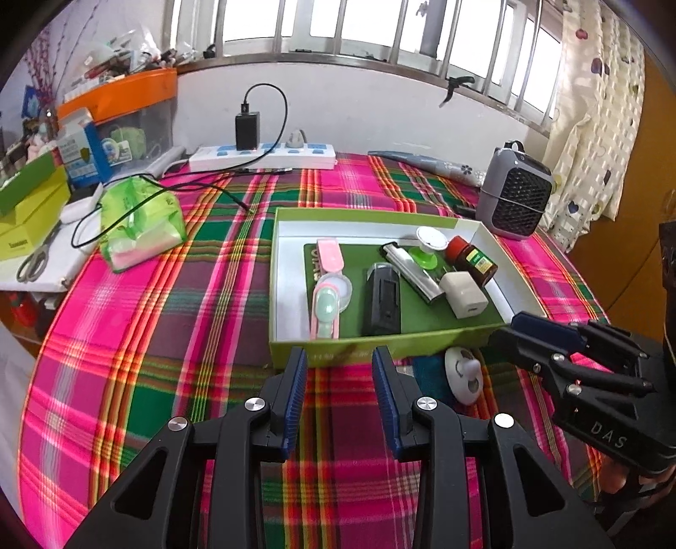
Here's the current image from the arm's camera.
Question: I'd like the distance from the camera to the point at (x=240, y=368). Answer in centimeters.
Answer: 16.5 centimeters.

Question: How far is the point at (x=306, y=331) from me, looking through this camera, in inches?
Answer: 7.5 inches.

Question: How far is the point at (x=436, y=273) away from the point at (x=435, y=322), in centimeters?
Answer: 6.3 centimeters.

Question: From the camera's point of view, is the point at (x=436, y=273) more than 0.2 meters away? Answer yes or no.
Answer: Yes.

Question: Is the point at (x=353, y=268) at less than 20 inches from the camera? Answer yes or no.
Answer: Yes.

